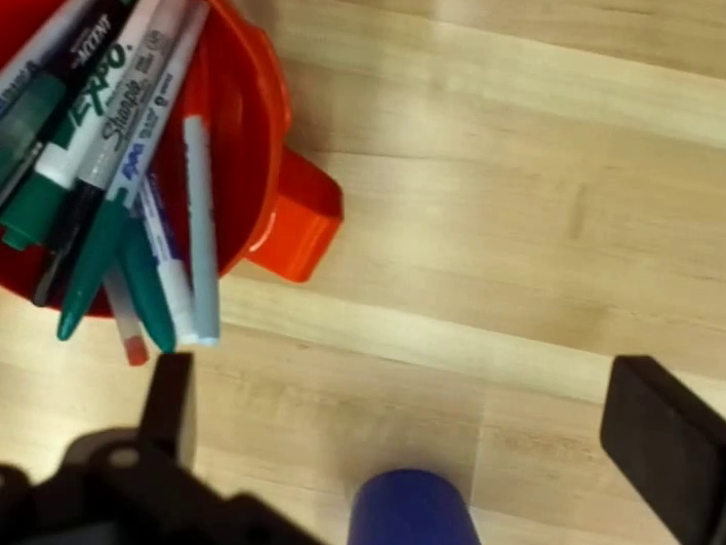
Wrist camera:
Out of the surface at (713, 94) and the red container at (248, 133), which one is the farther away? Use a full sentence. Looking at the surface at (713, 94) and the red container at (248, 133), the one further back is the surface at (713, 94).
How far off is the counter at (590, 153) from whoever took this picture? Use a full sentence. In this image, the depth of the counter at (590, 153) is roughly 0.337 metres.
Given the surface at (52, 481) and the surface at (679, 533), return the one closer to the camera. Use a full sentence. Looking at the surface at (52, 481) and the surface at (679, 533), the camera sits closer to the surface at (52, 481).
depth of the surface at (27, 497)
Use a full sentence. The distance between the lens and the surface at (27, 497) is 0.098 metres.
